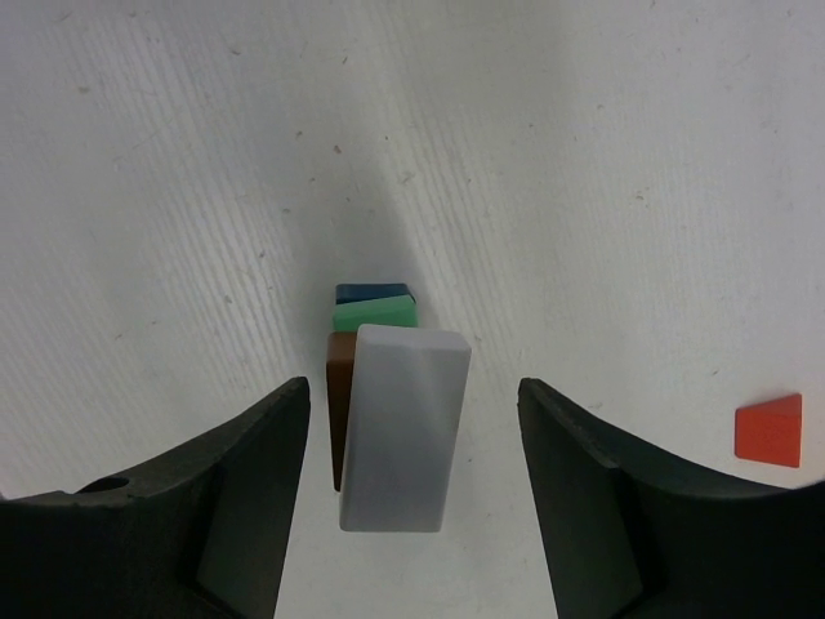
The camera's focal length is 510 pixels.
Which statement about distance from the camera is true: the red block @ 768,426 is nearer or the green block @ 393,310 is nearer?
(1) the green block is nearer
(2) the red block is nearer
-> (1)
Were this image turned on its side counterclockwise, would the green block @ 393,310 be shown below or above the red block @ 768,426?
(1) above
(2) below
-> (2)
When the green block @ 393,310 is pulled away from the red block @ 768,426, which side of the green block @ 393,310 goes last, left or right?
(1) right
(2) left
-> (1)
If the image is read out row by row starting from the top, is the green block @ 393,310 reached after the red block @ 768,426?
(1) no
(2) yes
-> (1)
